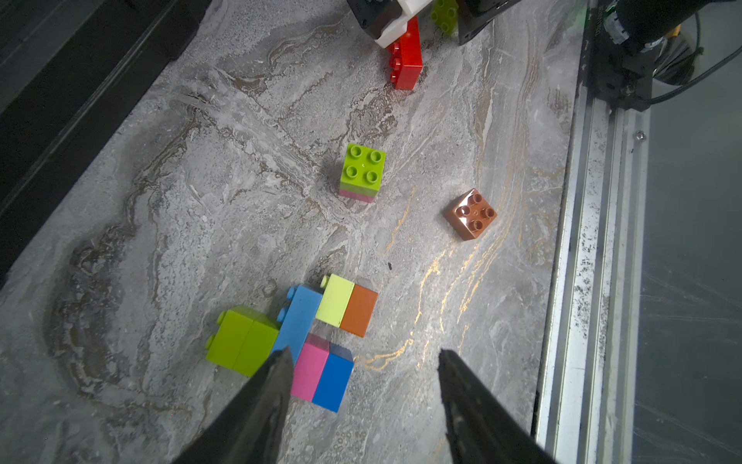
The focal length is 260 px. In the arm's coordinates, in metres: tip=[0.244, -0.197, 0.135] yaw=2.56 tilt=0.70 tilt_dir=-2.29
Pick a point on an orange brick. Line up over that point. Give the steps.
Orange brick: at (361, 302)
Where the gripper would land: (350, 324)
Error right in the image ≈ 0.009 m
Error up in the image ≈ 0.014 m
Image right, in the arm's axes = (cos(yaw), sin(yaw)) = (cos(2.56), sin(2.56)) = (-0.836, 0.549)
Image up, in the arm's axes = (-sin(yaw), cos(yaw)) = (-0.549, -0.836)
Move = error right · image right + error up · image up = 0.009 · (-0.836, 0.549) + 0.014 · (-0.549, -0.836) = (-0.015, -0.007) m
New position = tip + move = (0.244, -0.197) + (-0.015, -0.007) = (0.229, -0.204) m
Distance to move = √((-0.015)² + (-0.007)²) = 0.017 m
Lined up already (within 0.02 m)? 0.017 < 0.02, so yes
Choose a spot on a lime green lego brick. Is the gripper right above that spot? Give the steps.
Lime green lego brick: at (338, 287)
Where the gripper would land: (350, 324)
Error right in the image ≈ -0.009 m
Error up in the image ≈ 0.024 m
Image right, in the arm's axes = (cos(yaw), sin(yaw)) = (cos(2.56), sin(2.56)) = (-0.836, 0.549)
Image up, in the arm's axes = (-sin(yaw), cos(yaw)) = (-0.549, -0.836)
Move = error right · image right + error up · image up = -0.009 · (-0.836, 0.549) + 0.024 · (-0.549, -0.836) = (-0.006, -0.025) m
New position = tip + move = (0.244, -0.197) + (-0.006, -0.025) = (0.238, -0.222) m
Distance to move = √((-0.006)² + (-0.025)²) = 0.026 m
Lined up (within 0.02 m)? 0.026 ≥ 0.02, so no
